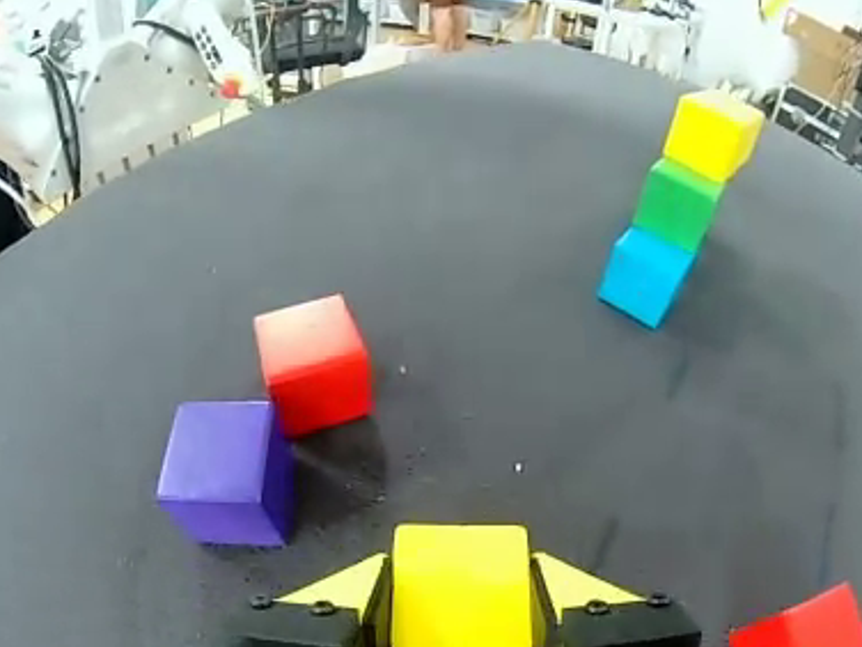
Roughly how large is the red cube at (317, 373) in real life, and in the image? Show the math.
Real size ≈ 3.9 cm
Edges: (299, 306), (332, 426)
Apparent size = sqrt((332 - 299)^2 + (426 - 306)^2) = 124 px
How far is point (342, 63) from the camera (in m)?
1.663
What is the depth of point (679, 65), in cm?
267.9
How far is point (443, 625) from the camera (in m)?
0.091
